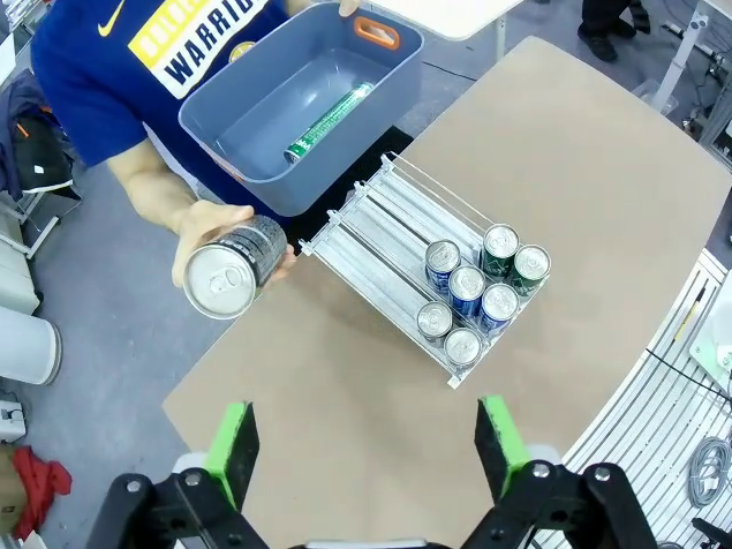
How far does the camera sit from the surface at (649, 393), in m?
0.689 metres

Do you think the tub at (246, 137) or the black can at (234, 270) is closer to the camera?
the black can

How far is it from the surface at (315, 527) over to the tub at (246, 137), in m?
0.642 metres

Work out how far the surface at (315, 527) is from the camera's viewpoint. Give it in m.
0.630 metres

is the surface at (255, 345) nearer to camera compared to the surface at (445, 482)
no

